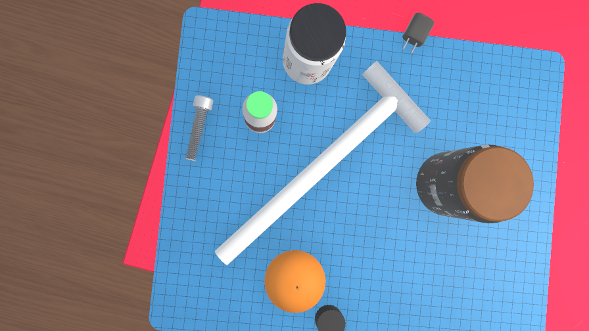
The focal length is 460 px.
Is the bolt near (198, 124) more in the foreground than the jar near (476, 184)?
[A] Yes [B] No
B
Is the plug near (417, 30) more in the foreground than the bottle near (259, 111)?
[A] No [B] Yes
A
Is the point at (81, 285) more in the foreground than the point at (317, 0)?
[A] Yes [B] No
B
